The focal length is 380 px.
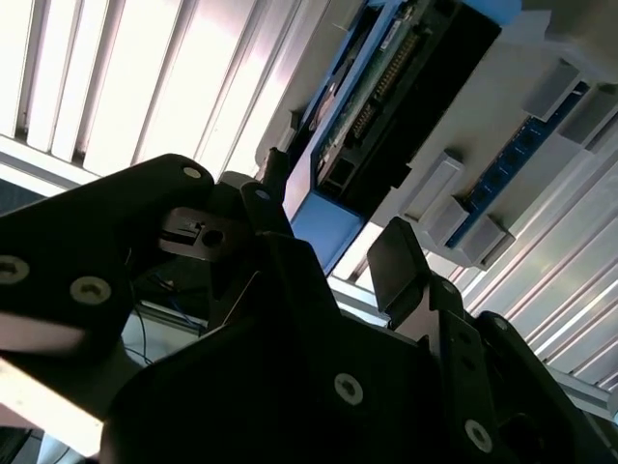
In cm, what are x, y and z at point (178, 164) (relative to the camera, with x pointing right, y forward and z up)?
(-3.5, 10.4, 1.8)

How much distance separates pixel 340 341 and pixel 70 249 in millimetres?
52

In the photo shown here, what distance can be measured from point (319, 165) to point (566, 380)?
0.428 m

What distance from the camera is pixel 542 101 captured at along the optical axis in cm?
24.7

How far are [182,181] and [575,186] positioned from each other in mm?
311

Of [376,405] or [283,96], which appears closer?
[376,405]

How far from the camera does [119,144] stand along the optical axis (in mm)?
276

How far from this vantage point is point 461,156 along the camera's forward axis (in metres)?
0.275

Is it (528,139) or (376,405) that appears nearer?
(376,405)

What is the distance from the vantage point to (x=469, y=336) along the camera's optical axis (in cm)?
9.1

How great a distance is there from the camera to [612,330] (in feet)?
1.221

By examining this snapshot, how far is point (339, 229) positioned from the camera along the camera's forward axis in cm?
13.1

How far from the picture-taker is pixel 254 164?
0.935 feet

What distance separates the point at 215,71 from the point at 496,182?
0.207 meters

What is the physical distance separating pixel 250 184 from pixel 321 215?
0.028 metres

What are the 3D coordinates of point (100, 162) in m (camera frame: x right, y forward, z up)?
(-0.154, 0.283, 0.050)

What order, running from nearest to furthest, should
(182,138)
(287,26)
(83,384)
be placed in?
(83,384) < (287,26) < (182,138)

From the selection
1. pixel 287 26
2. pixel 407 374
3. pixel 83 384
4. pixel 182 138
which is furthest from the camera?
pixel 182 138

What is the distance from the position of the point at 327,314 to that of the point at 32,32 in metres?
0.279

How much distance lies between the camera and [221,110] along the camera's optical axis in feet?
0.870

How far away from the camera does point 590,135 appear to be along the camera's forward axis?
248 millimetres

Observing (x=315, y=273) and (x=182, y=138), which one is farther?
(x=182, y=138)

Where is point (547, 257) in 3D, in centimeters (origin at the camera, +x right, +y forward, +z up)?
(20.9, 32.9, -2.4)
